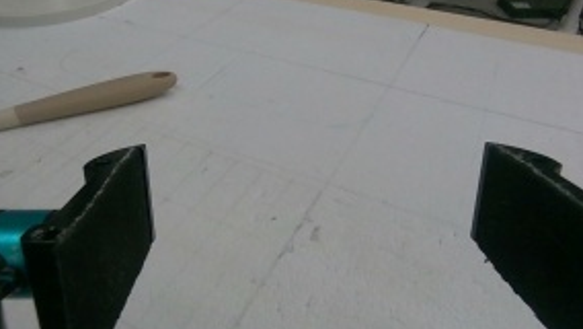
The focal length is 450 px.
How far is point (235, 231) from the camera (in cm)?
24.4
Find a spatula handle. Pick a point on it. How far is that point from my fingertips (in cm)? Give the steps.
Where the fingertips would meet: at (301, 179), depth ≈ 11.2 cm
Spatula handle: at (134, 87), depth ≈ 33.5 cm
Forward = object depth − fingertip depth = 33.5 − 11.2 = 22.3 cm
Right of the fingertips ≈ -10.8 cm
Down from the fingertips ≈ -5.6 cm
Distance = √(forward² + right² + down²) = √(22.3² + (-10.8)² + (-5.6)²) = 25.4 cm
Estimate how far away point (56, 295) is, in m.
0.065
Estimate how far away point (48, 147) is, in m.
0.305
